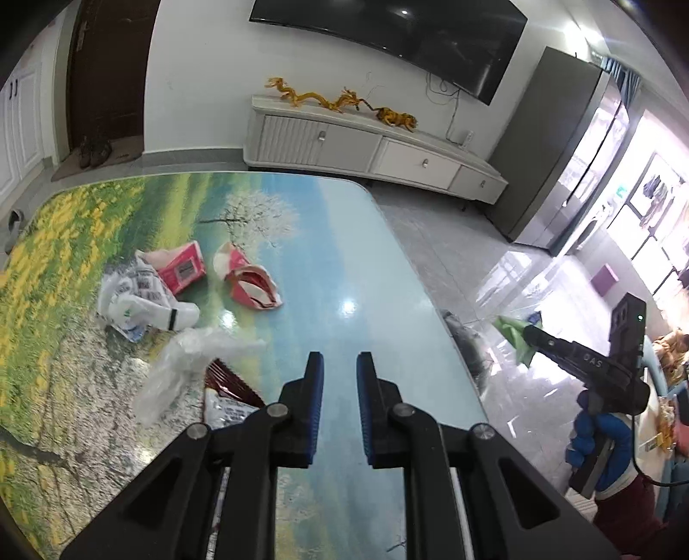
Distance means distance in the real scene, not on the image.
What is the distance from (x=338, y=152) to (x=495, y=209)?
1407 millimetres

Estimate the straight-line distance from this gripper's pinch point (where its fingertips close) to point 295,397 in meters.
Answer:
0.051

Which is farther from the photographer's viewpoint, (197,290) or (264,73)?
(264,73)

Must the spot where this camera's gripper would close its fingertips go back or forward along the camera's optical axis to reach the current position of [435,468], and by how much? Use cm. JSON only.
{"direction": "back", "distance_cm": 7.8}

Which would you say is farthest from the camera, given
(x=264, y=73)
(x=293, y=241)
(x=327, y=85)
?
(x=327, y=85)

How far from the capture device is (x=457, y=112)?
1.364 meters

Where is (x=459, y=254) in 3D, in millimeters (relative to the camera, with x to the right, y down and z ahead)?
(645, -195, 1331)

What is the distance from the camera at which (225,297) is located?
220mm

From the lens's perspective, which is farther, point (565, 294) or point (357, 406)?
point (565, 294)

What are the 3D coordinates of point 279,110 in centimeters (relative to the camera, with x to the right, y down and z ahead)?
(-25.4, -74.9, 89.4)

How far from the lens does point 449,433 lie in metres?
0.070

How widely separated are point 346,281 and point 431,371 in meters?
0.126

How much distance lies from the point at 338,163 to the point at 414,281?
1.089m

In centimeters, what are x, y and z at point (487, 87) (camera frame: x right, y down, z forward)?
(96.5, -133.6, 114.4)

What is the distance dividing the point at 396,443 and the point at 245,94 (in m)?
1.468

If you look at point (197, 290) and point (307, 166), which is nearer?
point (197, 290)

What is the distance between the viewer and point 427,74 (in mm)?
1115

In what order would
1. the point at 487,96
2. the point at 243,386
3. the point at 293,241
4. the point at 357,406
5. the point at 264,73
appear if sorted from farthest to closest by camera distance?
the point at 487,96, the point at 264,73, the point at 293,241, the point at 357,406, the point at 243,386

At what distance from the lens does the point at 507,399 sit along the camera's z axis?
2.635ft

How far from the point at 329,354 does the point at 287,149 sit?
1.113 meters

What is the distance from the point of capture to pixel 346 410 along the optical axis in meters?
0.189

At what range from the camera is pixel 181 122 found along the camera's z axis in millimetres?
981

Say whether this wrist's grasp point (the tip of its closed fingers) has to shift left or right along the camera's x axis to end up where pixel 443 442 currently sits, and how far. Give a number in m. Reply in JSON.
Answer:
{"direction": "right", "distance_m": 0.030}

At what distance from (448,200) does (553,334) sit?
48.00 inches

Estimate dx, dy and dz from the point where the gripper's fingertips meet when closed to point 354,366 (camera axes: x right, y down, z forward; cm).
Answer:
(1.1, 2.9, 8.5)

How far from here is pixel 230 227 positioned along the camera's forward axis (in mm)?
278

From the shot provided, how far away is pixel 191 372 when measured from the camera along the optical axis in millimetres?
168
